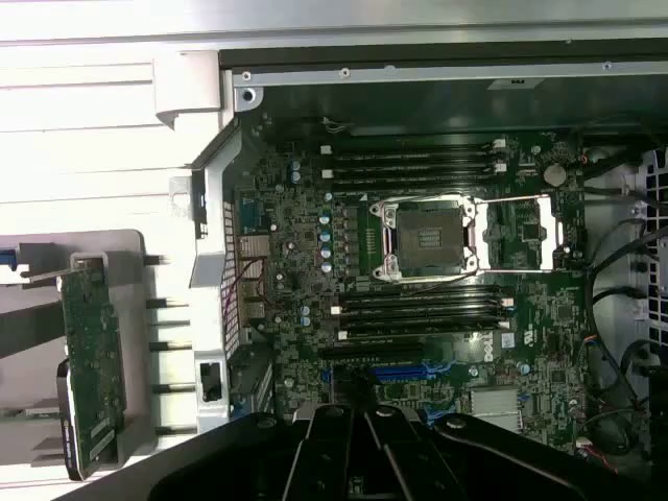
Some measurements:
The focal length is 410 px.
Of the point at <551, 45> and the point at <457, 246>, the point at <551, 45> is higher.
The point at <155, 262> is 0 mm above the table.
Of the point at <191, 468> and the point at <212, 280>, the point at <212, 280> is lower.
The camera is 374 mm above the table.
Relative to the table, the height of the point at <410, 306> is 16 mm.
